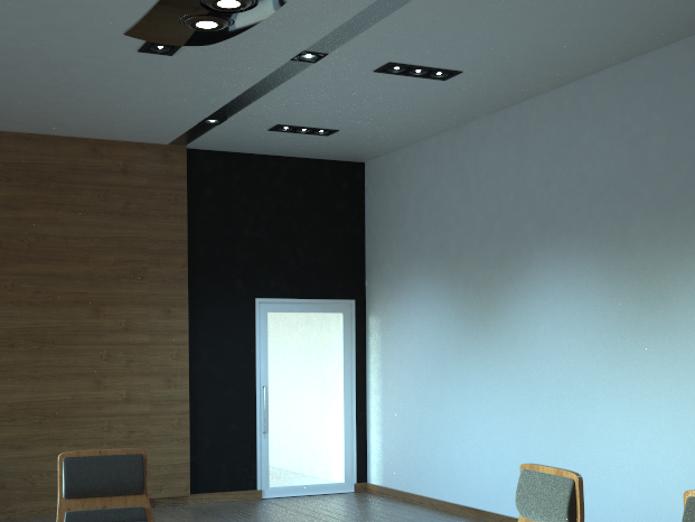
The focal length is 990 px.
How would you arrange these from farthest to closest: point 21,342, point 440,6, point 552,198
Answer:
point 21,342, point 552,198, point 440,6

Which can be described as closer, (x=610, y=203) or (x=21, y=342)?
(x=610, y=203)

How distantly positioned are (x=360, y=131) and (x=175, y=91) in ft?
7.30

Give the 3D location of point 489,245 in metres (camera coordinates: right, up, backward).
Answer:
(1.29, 0.13, -9.18)

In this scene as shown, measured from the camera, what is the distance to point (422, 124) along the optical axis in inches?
380

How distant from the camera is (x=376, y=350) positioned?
36.1 feet

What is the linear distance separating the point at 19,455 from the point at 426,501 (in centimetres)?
405

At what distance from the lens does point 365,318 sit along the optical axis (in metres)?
11.2

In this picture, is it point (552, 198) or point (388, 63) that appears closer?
point (388, 63)

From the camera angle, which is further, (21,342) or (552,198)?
(21,342)

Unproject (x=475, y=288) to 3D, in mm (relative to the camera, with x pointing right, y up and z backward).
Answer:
(1186, -262, -9351)

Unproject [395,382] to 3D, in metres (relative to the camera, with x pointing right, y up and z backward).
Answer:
(0.52, -1.30, -10.59)

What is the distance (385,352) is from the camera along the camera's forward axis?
10.8 m

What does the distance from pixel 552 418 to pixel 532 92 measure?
272cm

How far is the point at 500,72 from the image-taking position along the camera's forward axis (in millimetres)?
7957

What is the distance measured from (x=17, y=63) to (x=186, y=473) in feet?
14.9

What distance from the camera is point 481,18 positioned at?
22.0ft

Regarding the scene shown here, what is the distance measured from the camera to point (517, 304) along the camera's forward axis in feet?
28.8

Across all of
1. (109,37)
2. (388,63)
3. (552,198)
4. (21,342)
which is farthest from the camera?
(21,342)

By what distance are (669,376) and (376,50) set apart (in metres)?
3.13

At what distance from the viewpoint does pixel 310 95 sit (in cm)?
851

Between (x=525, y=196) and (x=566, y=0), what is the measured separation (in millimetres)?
2553

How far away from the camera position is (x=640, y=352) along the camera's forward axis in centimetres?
741
